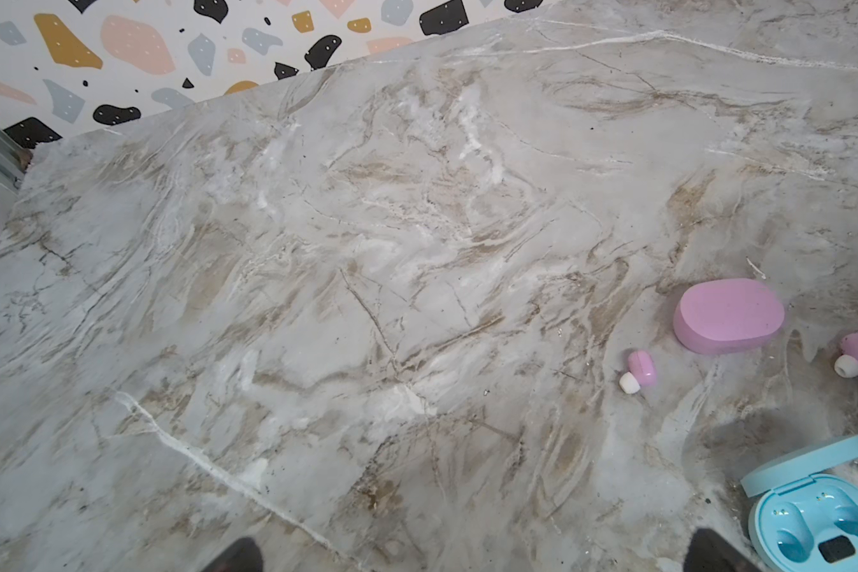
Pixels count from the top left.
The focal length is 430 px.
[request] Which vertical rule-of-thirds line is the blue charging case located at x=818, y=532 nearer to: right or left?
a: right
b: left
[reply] a
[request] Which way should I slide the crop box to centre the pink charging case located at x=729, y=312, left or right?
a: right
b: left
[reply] a
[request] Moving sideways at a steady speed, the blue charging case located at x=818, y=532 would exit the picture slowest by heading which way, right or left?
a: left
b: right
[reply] a
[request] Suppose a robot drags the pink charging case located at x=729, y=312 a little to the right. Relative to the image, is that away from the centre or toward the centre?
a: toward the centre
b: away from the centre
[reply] b
